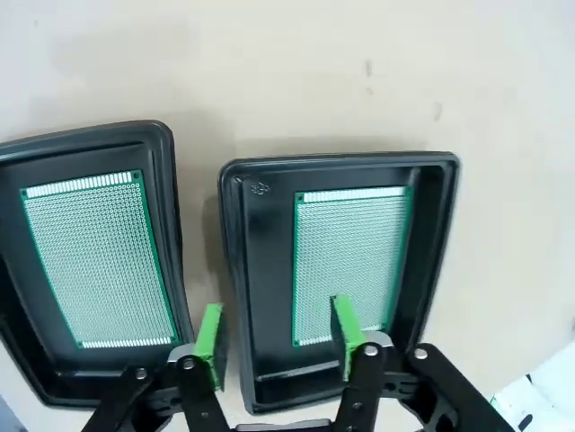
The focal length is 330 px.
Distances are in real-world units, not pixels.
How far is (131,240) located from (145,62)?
0.096 m

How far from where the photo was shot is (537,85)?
202 mm

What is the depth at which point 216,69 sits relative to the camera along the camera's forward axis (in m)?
0.148

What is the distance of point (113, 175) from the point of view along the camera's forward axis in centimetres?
15.3

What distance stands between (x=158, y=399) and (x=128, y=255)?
3.96 inches

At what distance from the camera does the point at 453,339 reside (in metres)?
0.292

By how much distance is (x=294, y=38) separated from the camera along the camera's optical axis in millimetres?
151

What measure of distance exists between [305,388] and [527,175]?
267mm

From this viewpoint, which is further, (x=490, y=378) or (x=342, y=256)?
(x=490, y=378)

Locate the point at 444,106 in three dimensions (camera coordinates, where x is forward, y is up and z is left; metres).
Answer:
(0.189, 0.075, -0.104)

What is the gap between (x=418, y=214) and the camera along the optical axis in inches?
8.10

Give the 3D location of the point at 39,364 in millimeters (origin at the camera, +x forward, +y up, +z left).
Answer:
(167, -102, 178)

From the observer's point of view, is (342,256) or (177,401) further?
(342,256)

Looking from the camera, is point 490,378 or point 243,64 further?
point 490,378

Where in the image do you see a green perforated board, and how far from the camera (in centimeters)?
[349,261], 21.4 centimeters

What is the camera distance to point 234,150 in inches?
6.59

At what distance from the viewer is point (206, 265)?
0.620 ft

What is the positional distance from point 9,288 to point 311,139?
21.2cm
